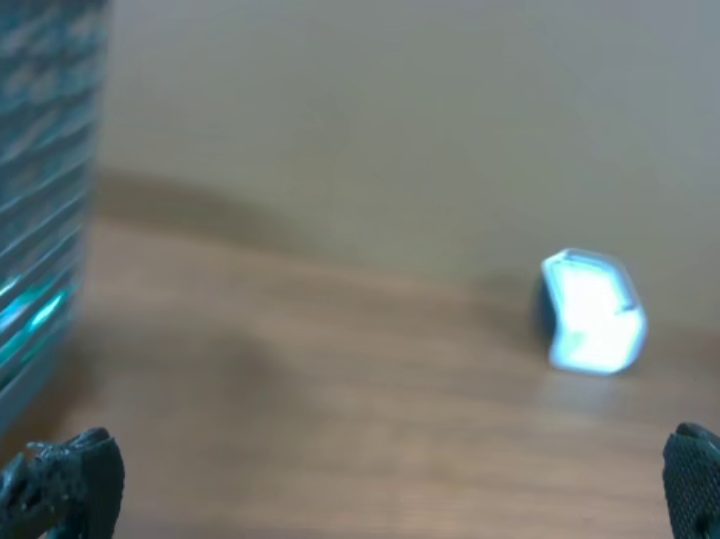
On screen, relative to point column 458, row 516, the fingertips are higher.
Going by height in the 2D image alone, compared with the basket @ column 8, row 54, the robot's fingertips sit lower.
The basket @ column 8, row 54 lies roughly 231 mm from the fingertips.
